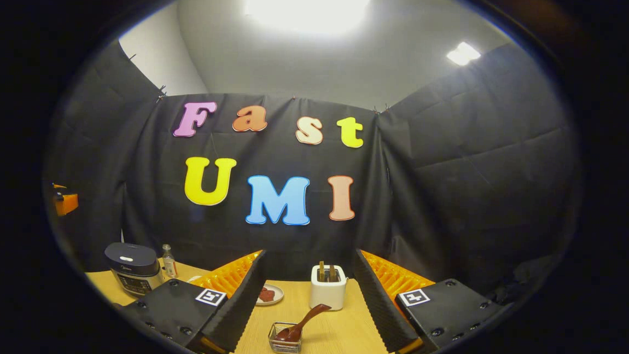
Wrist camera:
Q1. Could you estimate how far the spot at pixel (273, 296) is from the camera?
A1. about 54.4cm

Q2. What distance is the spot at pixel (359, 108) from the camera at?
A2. about 140.1cm

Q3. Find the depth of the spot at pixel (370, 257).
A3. about 12.5cm

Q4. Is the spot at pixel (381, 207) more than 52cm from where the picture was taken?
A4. yes

